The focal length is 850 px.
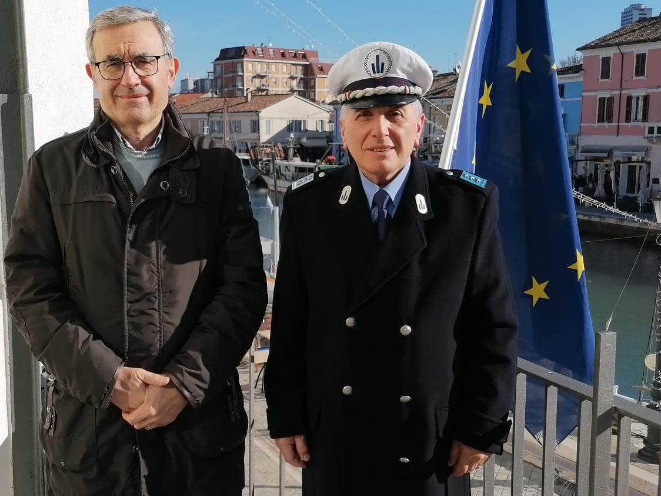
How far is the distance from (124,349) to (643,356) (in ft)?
88.6

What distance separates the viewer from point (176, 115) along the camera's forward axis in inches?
84.7

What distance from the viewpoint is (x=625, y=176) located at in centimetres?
4591

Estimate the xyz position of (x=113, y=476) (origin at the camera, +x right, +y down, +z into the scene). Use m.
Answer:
(-0.52, 0.55, 2.00)

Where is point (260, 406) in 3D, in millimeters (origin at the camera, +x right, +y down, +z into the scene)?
(-1506, 3404, 18136)

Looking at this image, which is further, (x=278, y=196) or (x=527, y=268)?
(x=278, y=196)

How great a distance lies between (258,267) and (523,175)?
1476mm

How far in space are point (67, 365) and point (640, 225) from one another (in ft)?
128

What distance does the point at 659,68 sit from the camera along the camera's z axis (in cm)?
4367

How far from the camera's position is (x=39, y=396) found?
9.57ft

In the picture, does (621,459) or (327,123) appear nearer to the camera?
(621,459)

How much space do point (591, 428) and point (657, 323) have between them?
70.2ft

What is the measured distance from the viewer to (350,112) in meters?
1.99

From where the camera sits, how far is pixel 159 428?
79.6 inches

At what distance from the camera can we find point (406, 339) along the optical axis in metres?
1.91

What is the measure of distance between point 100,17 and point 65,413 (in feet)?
3.11

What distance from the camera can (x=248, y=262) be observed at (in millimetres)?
2081

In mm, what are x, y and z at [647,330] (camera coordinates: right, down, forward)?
(10326, 2709, 28394)

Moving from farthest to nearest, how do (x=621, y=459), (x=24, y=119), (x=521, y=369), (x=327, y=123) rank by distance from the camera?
(x=327, y=123) > (x=24, y=119) > (x=521, y=369) > (x=621, y=459)

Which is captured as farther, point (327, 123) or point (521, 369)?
point (327, 123)

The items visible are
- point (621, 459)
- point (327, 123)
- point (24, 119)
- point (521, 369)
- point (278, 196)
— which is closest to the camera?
point (621, 459)

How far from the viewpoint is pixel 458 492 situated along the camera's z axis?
6.66 feet

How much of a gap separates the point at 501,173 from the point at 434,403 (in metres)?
1.52
